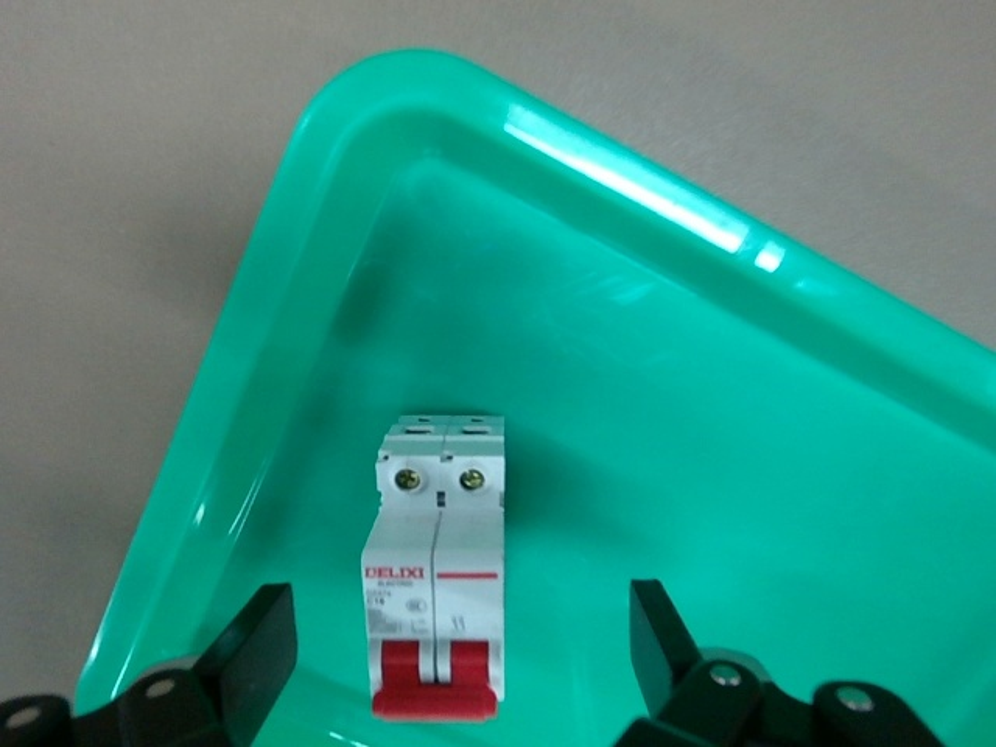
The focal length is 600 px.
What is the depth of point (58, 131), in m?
0.184
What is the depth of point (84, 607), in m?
0.225
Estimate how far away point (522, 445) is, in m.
0.208
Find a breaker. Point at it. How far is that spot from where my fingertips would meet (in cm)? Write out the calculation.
Where the fingertips would meet: pixel (461, 595), depth ≈ 16.4 cm
Breaker: pixel (439, 562), depth ≈ 14.6 cm
Forward = object depth − fingertip depth = 14.6 − 16.4 = -1.8 cm
Right of the fingertips ≈ -0.4 cm
Down from the fingertips ≈ -1.4 cm
Total distance = √(forward² + right² + down²) = √((-1.8)² + (-0.4)² + (-1.4)²) = 2.3 cm
